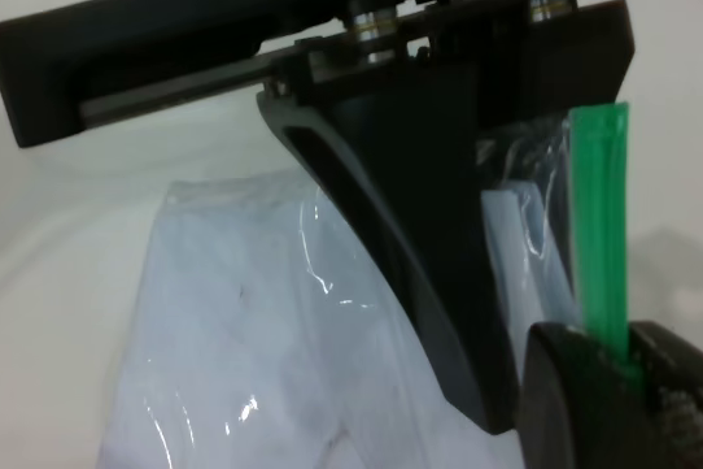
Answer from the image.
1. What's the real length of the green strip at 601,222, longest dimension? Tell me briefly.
0.034 meters, roughly.
